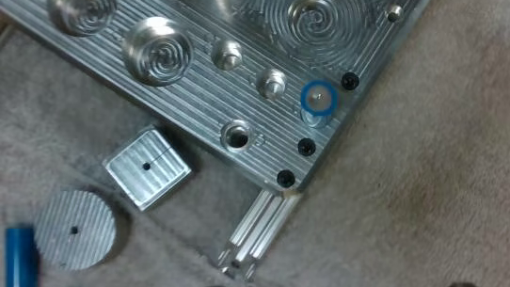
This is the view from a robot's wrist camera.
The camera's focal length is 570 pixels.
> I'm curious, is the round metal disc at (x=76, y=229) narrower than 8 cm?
yep
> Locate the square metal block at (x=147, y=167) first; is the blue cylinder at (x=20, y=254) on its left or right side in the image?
left
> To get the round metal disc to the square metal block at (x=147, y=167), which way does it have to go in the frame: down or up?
up
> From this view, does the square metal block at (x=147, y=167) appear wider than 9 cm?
nope
